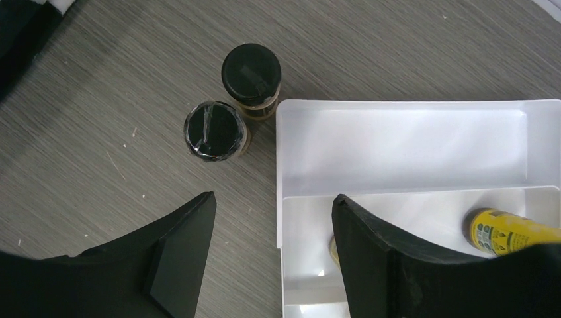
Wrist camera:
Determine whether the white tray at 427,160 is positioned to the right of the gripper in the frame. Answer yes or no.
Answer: Yes.
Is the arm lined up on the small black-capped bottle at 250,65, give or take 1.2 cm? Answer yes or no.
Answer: No.
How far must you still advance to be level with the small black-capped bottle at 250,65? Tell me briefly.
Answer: Roughly 9.1 cm ahead of the tips.
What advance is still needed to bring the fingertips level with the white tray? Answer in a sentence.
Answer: I'd say 11.0 cm.
